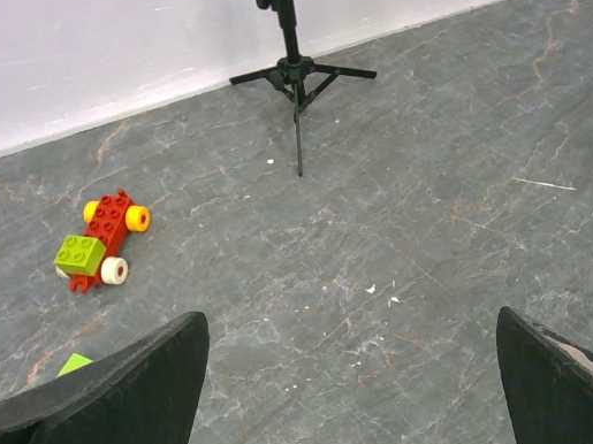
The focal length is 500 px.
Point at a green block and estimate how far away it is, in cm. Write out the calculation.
Pixel: (82, 250)
Edge pixels: (62, 246), (98, 264)
Apparent size = √((98 − 62)² + (264 − 246)²) = 40 px
Physical size ≈ 3.7 cm
Distance = focal length × physical size / apparent size = 500 × 3.7 / 40 = 46.2 cm
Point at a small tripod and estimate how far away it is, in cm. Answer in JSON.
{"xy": [286, 75], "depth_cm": 55.7}
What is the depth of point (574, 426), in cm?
9.6
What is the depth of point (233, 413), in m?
0.431
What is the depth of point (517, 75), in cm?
63.9
